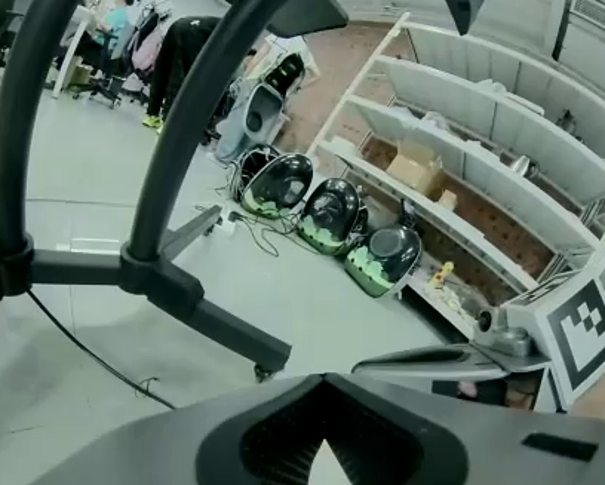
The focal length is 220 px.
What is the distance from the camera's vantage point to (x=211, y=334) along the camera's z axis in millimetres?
329

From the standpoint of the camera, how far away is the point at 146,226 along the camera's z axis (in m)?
0.285

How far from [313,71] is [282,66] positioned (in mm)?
444

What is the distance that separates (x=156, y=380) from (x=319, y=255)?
3.408 ft

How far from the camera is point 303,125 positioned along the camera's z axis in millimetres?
2728

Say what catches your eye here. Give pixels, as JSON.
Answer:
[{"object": "cable", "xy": [88, 352]}]

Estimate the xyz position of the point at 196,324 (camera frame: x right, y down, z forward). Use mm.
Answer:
(-171, 126, 326)

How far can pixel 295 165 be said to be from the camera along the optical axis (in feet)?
3.674

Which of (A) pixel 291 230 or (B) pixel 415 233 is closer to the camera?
(B) pixel 415 233

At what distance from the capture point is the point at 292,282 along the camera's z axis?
2.676 feet

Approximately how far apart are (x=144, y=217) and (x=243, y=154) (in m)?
1.040

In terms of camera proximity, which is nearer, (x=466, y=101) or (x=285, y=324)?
(x=285, y=324)

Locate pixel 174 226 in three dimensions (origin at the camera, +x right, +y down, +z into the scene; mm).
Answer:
(-426, -60, 700)

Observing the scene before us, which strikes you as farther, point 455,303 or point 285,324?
point 455,303

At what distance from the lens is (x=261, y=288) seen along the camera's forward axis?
0.675 meters

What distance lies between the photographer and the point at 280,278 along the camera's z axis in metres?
0.796

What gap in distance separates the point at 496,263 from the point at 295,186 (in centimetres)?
151.2

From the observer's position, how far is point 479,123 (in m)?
1.379
